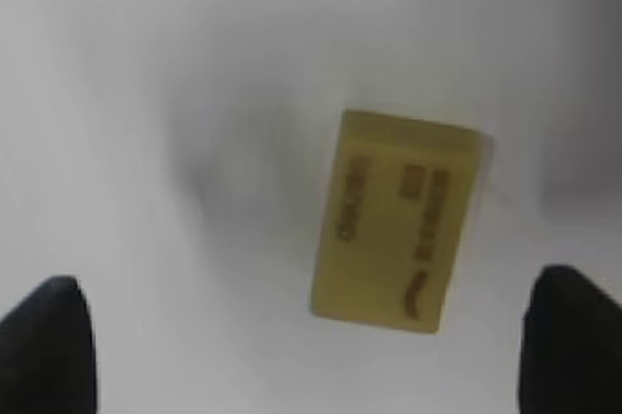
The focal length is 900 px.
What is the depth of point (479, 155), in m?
0.130
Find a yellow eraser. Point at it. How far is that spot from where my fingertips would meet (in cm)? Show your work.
Where the fingertips would meet: at (311, 343), depth ≈ 12.1 cm
Yellow eraser: at (403, 173), depth ≈ 13.0 cm
Ahead = object depth - fingertip depth = 13.0 - 12.1 = 0.9 cm
Right of the fingertips ≈ 1.3 cm
Down from the fingertips ≈ -2.3 cm
Total distance = √(ahead² + right² + down²) = √(0.9² + 1.3² + (-2.3)²) = 2.8 cm
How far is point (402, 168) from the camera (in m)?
0.129
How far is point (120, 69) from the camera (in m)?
0.136
